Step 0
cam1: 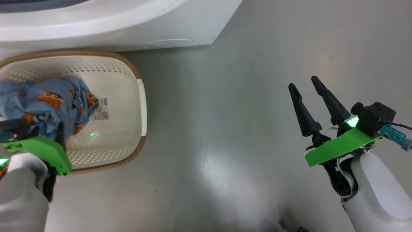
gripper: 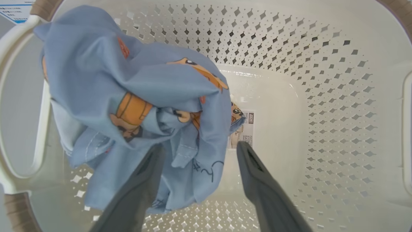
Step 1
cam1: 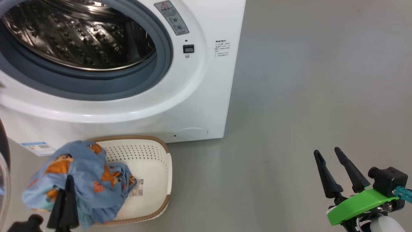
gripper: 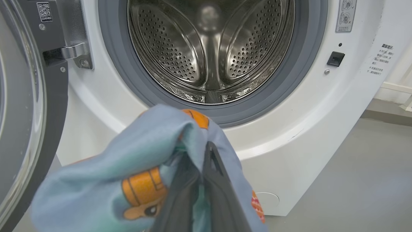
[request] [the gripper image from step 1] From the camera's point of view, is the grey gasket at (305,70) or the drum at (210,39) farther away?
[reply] The drum
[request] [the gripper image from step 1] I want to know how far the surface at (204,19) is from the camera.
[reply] Approx. 54.3 cm
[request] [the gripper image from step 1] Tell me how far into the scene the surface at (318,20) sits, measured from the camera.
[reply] Approx. 26.0 cm
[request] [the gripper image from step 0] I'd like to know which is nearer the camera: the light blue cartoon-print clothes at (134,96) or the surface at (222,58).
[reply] The light blue cartoon-print clothes at (134,96)
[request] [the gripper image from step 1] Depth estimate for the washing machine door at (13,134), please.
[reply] Approx. 19.6 cm
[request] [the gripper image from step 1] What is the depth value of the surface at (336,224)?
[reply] Approx. 54.8 cm
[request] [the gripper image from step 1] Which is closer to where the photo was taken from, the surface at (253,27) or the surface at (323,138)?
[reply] The surface at (323,138)
